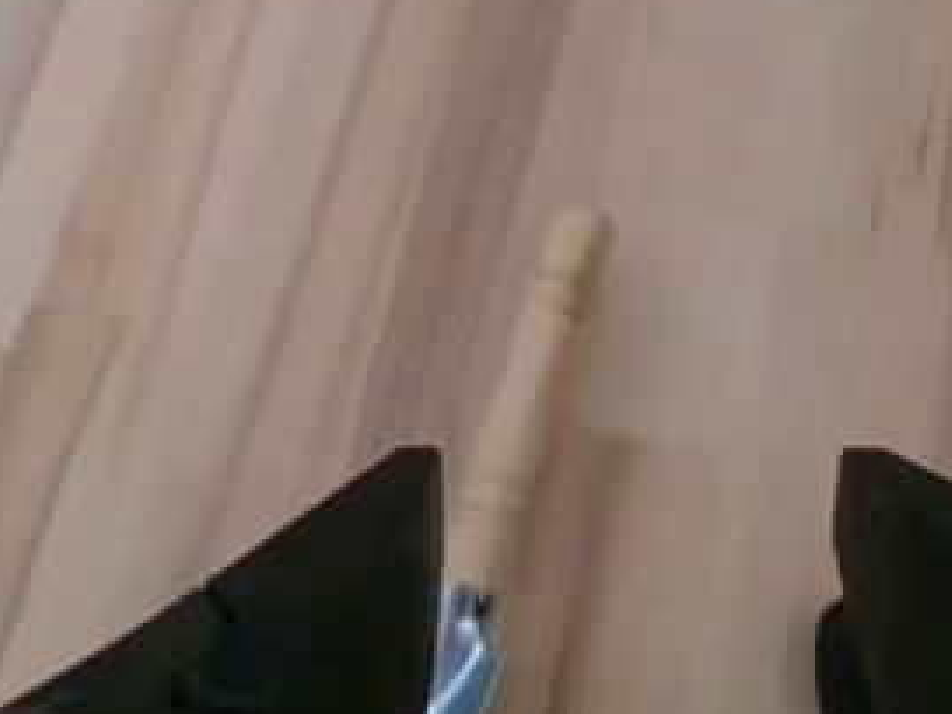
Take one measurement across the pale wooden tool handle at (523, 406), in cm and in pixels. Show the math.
Actual size ≈ 9.2 cm
Edge pixels: (464, 584), (588, 212)
Size in the image = sqrt((588 - 464)^2 + (584 - 212)^2) = 392 px
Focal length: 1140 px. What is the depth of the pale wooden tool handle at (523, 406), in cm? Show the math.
Distance from the camera = focal length * actual size / size in the image = 1140 * 9.2 / 392 = 26.8 cm
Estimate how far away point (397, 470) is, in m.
0.100
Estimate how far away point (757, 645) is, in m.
0.258
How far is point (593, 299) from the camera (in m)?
0.284
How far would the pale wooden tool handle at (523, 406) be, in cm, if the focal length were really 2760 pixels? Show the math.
Distance from the camera = focal length * actual size / size in the image = 2760 * 9.2 / 392 = 64.8 cm
